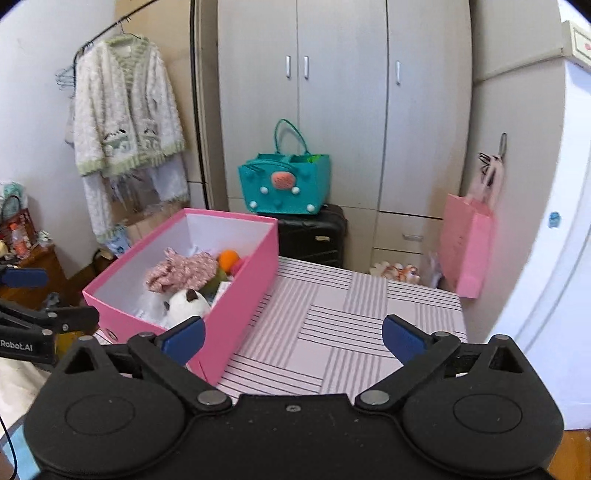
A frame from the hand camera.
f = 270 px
- What's the 3D distance the surface at (371, 156) to the surface at (510, 237) in centimetres? Leave out the unit.
= 64.9
- How far away from the viewer does the surface at (156, 147) sit in centimetres? Leave out the unit.
= 112.6
- What's the distance to the surface at (152, 311) from the camera position in centimetres? Leave out the unit.
= 41.1
- Tell me how far into the scene the surface at (206, 239) sits, measured from the camera. Answer in centimetres. Leave out the unit.
= 55.0
- Looking at this photo, what's the depth of the surface at (121, 201) in centimetres? Leave out the unit.
= 147.9
- I need to know which of the surface at (510, 237) and the surface at (429, 53) is farther from the camera.
= surface at (429, 53)
